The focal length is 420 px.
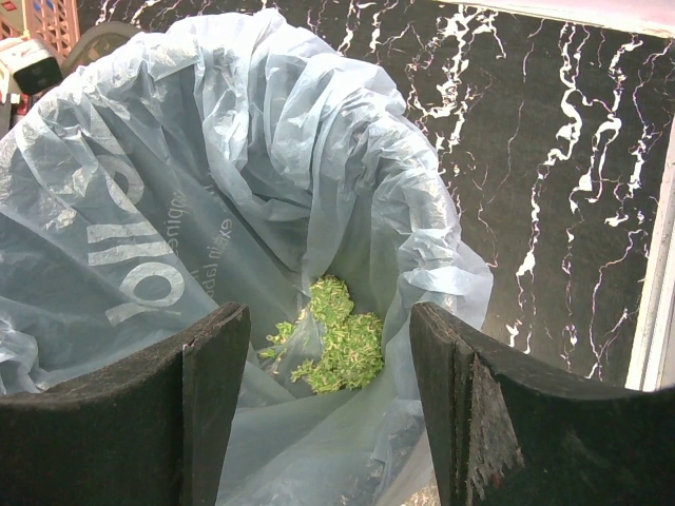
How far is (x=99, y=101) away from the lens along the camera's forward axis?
20.2cm

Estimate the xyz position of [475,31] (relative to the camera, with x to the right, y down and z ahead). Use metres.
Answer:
(0.165, -0.272, 0.494)

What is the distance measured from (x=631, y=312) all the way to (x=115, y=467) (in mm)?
464

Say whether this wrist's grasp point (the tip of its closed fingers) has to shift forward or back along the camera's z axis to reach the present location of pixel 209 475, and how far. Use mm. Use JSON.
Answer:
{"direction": "back", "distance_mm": 33}

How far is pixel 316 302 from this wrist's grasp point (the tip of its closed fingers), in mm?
225

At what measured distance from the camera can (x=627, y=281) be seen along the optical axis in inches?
16.10

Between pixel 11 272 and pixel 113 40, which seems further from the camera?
pixel 113 40

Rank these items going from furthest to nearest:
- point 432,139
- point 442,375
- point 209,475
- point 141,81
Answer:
point 432,139 → point 141,81 → point 209,475 → point 442,375

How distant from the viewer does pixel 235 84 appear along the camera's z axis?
0.657 ft

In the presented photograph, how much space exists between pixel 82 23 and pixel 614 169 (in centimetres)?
70.0

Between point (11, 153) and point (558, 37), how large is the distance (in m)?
0.543

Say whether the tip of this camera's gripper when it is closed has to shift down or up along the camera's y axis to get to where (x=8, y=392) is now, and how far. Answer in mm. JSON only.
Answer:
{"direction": "down", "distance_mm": 47}

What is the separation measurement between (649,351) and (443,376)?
0.427 metres

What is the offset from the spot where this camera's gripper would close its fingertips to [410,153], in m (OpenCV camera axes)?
(0.038, -0.059, 0.021)

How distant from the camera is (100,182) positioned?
0.709 ft

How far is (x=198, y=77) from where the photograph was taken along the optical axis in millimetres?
201

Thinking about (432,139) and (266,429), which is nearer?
(266,429)

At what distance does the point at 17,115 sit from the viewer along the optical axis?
0.372 m

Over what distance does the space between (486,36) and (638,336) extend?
0.371m

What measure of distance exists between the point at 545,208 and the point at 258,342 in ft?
1.061

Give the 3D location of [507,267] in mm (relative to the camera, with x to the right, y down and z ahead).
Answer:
(174, 10, 426)

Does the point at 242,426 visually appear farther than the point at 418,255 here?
Yes

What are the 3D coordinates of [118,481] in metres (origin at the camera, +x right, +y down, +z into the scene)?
(-0.041, 0.042, 0.077)

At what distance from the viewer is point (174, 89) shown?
0.205m

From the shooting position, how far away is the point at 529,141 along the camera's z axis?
0.454 meters

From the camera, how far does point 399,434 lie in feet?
0.483

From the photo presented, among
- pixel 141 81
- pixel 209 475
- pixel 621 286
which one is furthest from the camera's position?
pixel 621 286
